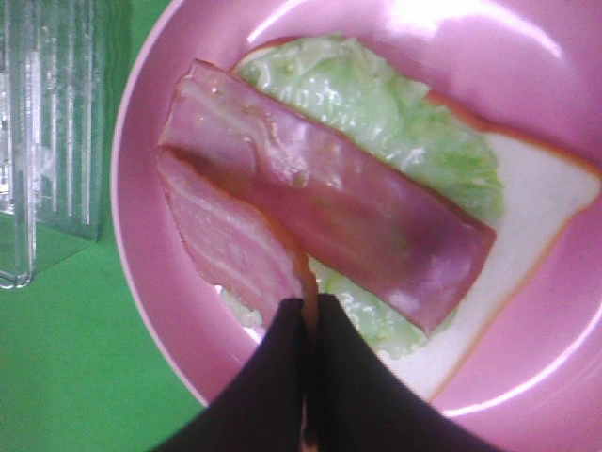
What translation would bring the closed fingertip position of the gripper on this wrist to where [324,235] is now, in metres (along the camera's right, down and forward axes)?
(0.008, -0.022, 0.041)

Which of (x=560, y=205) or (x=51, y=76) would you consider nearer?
(x=560, y=205)

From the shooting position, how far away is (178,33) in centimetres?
17.7

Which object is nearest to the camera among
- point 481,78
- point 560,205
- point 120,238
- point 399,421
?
point 399,421

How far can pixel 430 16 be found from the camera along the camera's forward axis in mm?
162

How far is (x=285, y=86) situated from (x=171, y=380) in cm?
17.9

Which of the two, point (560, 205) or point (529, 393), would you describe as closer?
point (560, 205)

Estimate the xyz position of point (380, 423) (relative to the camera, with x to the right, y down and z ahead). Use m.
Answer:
(0.011, 0.030, 0.066)

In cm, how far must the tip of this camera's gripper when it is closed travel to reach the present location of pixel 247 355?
10.0

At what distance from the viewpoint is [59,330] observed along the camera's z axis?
0.28 m

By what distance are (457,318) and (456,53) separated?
92 mm

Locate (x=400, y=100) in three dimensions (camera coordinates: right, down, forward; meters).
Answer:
(0.031, -0.034, 0.147)

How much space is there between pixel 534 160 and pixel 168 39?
133mm

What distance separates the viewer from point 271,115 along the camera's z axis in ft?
0.54

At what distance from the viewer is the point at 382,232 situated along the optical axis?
0.15 metres

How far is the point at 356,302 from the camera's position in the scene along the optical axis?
0.528ft

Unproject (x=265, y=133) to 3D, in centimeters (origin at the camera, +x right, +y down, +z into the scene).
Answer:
(-1.2, -2.7, 16.5)

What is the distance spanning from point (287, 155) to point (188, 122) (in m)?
0.04

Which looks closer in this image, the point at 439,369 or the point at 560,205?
the point at 560,205

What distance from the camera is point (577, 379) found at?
0.528ft

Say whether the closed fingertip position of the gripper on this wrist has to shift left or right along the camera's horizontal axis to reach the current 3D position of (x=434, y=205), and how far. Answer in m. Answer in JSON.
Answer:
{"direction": "right", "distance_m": 0.041}

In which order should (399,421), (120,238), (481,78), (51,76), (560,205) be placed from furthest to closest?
(51,76) → (120,238) → (481,78) → (560,205) → (399,421)

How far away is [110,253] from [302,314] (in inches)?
7.16

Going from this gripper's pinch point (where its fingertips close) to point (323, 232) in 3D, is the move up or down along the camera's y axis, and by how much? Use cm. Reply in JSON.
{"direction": "up", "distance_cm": 2.3}

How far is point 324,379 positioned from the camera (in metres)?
0.09

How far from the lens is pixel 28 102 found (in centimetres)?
24.8

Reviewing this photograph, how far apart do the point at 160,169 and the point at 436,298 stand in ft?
0.36
